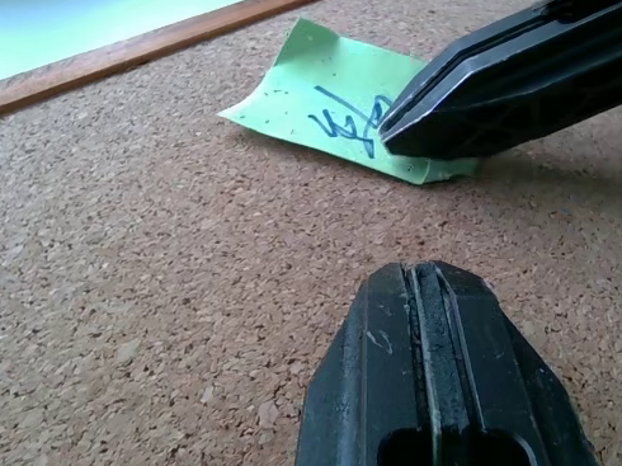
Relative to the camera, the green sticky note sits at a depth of 6.6 in.
